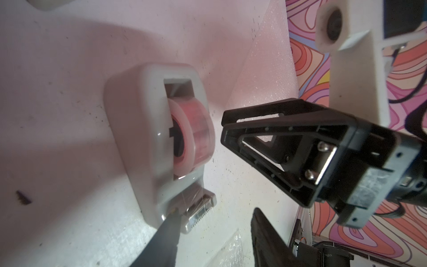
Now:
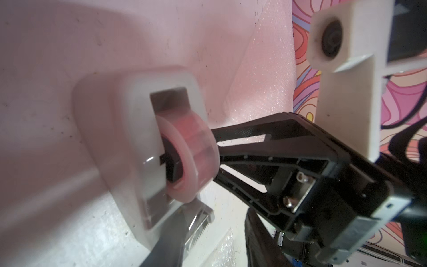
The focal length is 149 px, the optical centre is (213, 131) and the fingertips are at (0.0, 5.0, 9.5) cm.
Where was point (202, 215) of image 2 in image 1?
[205, 199]
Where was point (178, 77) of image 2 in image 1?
[184, 70]
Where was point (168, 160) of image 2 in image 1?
[176, 135]
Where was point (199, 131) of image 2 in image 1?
[200, 115]
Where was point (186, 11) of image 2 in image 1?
[191, 28]
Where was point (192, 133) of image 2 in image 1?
[194, 116]
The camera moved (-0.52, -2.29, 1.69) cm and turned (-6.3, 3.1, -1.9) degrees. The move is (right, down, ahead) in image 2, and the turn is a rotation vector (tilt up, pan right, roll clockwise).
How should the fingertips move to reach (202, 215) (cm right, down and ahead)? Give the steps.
In image 1: (205, 199)
Lens distortion: small
Without the rotation = (205, 199) rotated by (6.3, -3.1, 1.9) degrees = (195, 180)
Parallax in y = 180 - 215 = -35 px
Pixels from centre = 180 - 131 = 49 px
Depth = (focal length × move down - pixels from centre × move ahead) / parallax = (149 × (-2.29) - 49 × 1.69) / (-35) = (-341.21 - 82.81) / (-35) = -424.02 / (-35) = 12.1 cm
Right of the camera ≈ -0.9 cm
Down from the camera ≈ 6.4 cm
Offset = (right, down, depth) - fingertips = (-0.9, 6.4, 12.1) - (0.0, 5.0, 9.5) = (-0.9, 1.4, 2.6) cm
Between the fingers? no
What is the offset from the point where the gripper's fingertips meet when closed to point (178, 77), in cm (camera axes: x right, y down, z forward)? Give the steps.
In image 1: (184, 70)
Lens distortion: small
Without the rotation = (184, 70) rotated by (6.3, -3.1, 1.9) degrees = (176, 48)
Parallax in y = 48 - 77 = -29 px
Pixels from centre = 48 - 131 = -83 px
Depth = (focal length × move down - pixels from centre × move ahead) / parallax = (149 × (-2.29) - (-83) × 1.69) / (-29) = (-341.21 - (-140.27)) / (-29) = -200.94 / (-29) = 6.9 cm
Right of the camera ≈ -1.7 cm
Down from the camera ≈ -2.3 cm
Offset = (right, down, depth) - fingertips = (-1.7, -2.3, 6.9) - (0.0, 5.0, 9.5) = (-1.7, -7.3, -2.6) cm
Between the fingers? no
